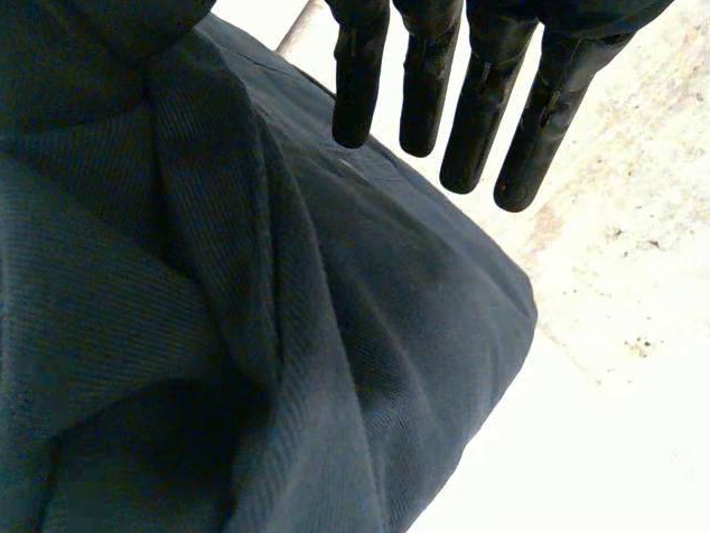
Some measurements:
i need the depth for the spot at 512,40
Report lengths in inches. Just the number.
4.2

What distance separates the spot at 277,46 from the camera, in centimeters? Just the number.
84.3

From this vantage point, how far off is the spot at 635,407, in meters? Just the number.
0.515

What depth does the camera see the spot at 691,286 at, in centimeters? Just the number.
49.7

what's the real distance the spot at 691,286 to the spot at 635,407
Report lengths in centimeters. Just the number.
15.3

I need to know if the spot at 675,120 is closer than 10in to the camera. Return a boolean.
false

